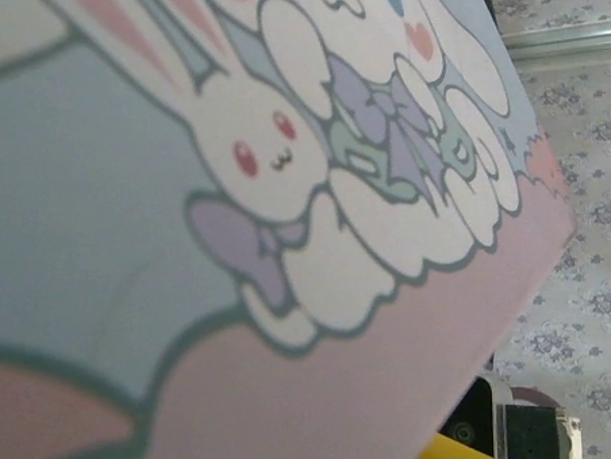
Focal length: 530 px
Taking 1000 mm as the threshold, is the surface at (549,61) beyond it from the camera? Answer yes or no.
No.
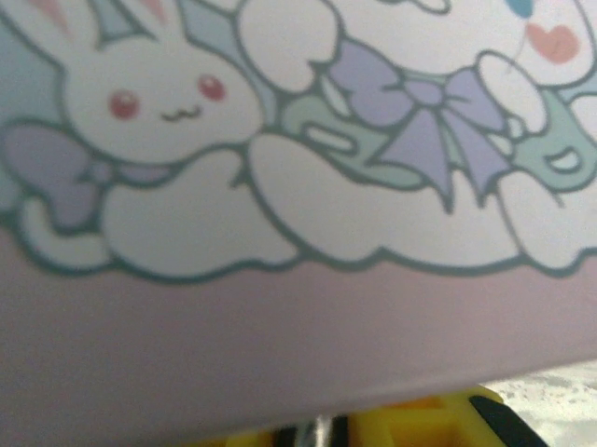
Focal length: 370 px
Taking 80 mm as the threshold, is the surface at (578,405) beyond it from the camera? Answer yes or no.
Yes.
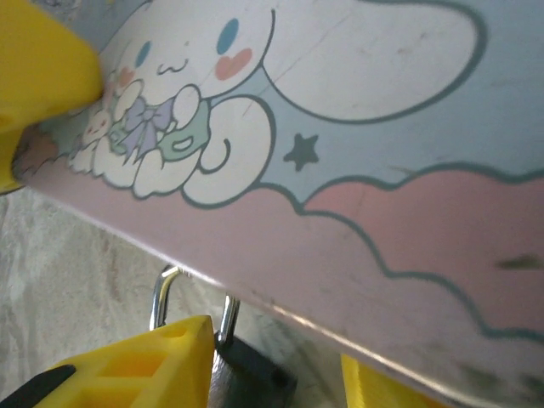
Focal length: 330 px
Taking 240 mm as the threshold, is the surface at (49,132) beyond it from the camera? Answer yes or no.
No.
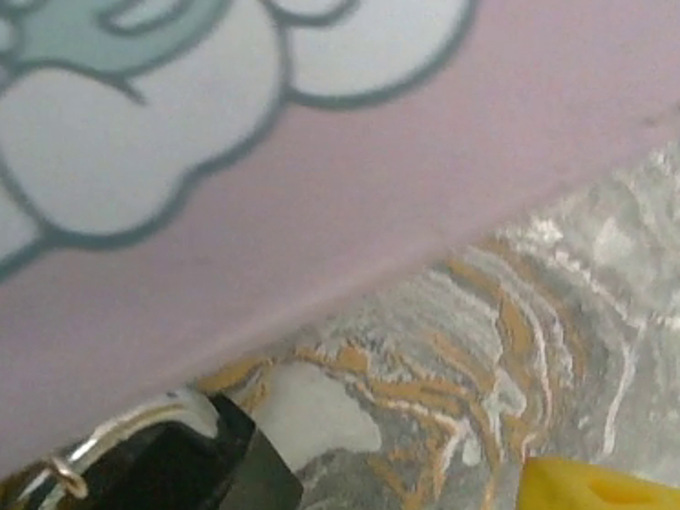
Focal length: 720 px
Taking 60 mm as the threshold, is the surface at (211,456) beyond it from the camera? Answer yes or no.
Yes.
